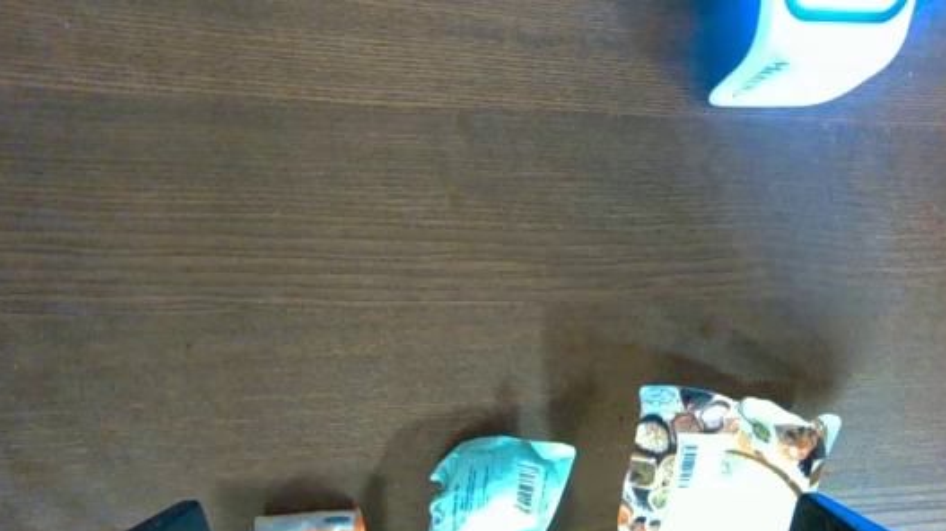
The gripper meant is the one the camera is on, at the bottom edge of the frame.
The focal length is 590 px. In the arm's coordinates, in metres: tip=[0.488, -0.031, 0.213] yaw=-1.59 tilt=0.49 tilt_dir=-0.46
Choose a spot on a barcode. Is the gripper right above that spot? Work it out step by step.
Barcode: at (528, 472)
Going straight down, the gripper lands at: (410, 378)
Offset right in the image: about 0.055 m
Offset up in the image: about -0.044 m
Image right, in the arm's axes = (cos(yaw), sin(yaw)) = (cos(-1.59), sin(-1.59)) = (-0.019, -1.000)
Image up, in the arm's axes = (-sin(yaw), cos(yaw)) = (1.000, -0.019)
Move = offset right * image right + offset up * image up = 0.055 * (-0.019, -1.000) + (-0.044) * (1.000, -0.019) = (-0.045, -0.054) m
New position = tip + move = (0.488, -0.031) + (-0.045, -0.054) = (0.443, -0.085) m
Length of the move = sqrt((-0.045)^2 + (-0.054)^2) = 0.070 m
Lined up (within 0.02 m)? 0.070 >= 0.02, so no
